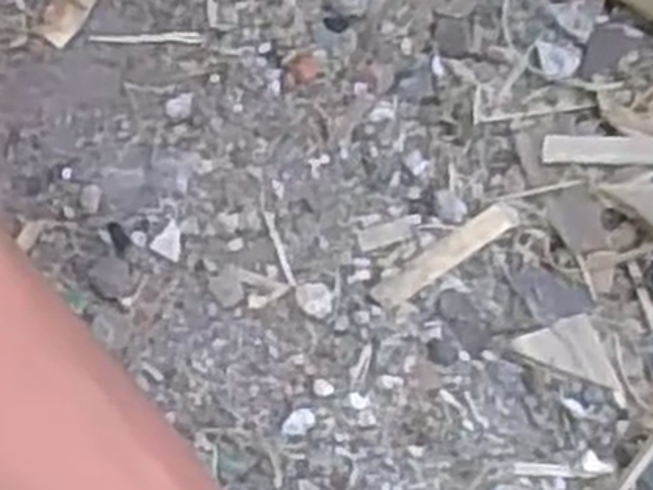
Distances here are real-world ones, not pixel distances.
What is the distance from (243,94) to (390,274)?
0.374 ft

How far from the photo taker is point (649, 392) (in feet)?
1.667

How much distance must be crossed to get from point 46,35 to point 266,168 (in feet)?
0.411

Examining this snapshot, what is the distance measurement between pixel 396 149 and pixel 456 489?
161 mm

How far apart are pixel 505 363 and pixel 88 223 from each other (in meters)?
0.192

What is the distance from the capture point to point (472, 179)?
1.833ft

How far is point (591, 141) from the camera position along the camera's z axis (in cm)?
55.7

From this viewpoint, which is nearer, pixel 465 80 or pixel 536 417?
pixel 536 417

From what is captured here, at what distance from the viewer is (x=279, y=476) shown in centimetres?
49.3

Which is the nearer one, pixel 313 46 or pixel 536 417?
pixel 536 417

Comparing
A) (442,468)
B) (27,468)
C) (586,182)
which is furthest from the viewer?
(586,182)

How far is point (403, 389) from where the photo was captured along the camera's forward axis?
0.513 meters

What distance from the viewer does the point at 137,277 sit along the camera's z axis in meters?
0.526

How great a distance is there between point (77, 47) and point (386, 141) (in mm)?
154

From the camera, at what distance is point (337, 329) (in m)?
0.522

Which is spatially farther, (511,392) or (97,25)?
(97,25)

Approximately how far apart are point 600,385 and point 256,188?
6.91 inches

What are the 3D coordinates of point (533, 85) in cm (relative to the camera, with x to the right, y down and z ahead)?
(9.8, -7.5, 57.9)

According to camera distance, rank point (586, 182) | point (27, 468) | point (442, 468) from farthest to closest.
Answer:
point (586, 182)
point (442, 468)
point (27, 468)

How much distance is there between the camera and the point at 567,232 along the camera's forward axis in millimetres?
541

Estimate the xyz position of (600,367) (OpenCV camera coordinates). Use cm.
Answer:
(11.7, 5.2, 51.4)

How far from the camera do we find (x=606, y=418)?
1.646ft

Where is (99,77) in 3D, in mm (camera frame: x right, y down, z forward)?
(-107, -78, 580)
